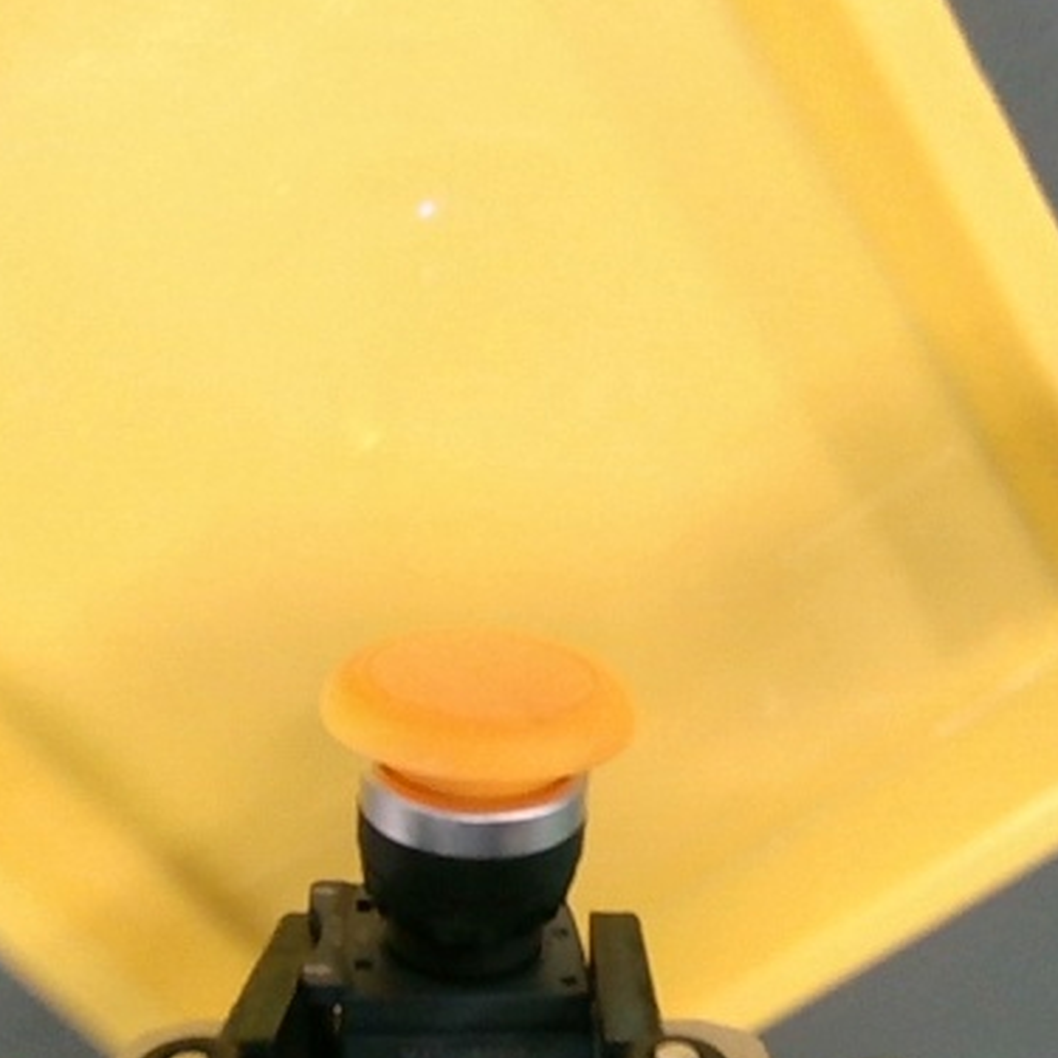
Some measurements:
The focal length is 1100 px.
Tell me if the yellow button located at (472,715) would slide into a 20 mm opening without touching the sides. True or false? False.
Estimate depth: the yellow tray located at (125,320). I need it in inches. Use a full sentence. The z-distance from the camera to the yellow tray located at (125,320) is 8.8 in.
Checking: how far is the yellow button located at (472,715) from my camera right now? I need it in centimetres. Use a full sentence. The camera is separated from the yellow button located at (472,715) by 13.0 cm.
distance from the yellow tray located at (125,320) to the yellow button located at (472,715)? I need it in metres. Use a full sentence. The segment joining the yellow tray located at (125,320) and the yellow button located at (472,715) has a length of 0.138 m.
